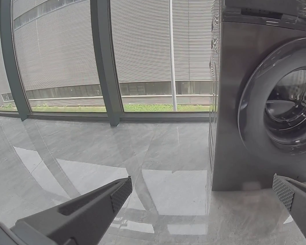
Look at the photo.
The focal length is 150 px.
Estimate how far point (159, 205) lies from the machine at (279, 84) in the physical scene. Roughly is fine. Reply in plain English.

Measured point to point, the machine at (279, 84) and point (159, 205) are 71 centimetres apart.

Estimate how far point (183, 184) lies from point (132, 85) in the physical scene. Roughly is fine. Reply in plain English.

Measured point to point, point (132, 85) and point (183, 184) are 93 centimetres apart.

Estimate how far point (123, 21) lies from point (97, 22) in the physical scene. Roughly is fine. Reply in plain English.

Measured point to point, point (97, 22) and point (123, 21) are 21 centimetres apart.

